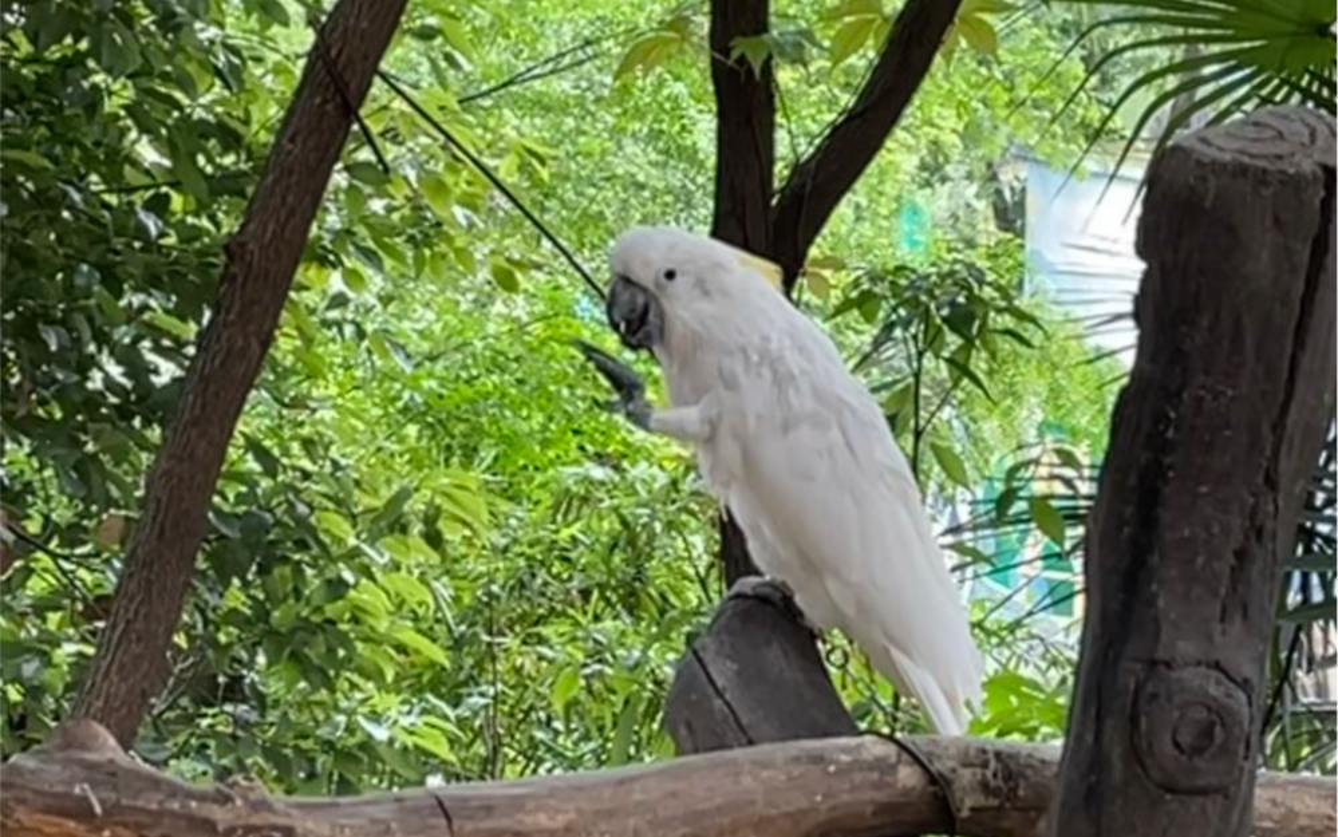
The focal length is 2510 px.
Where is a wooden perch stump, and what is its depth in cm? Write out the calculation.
Pixel: (752, 683)
Endpoints: (669, 693), (827, 674)
Span in the image = √((827 − 669)² + (693 − 674)²) = 159 px
Physical span ≈ 12.0 cm
Depth = focal length × physical span ÷ span in the image = 2510 × 12.0 ÷ 159 = 189.4 cm
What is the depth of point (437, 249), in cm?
257.5
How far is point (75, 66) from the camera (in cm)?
225.9
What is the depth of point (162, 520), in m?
2.11
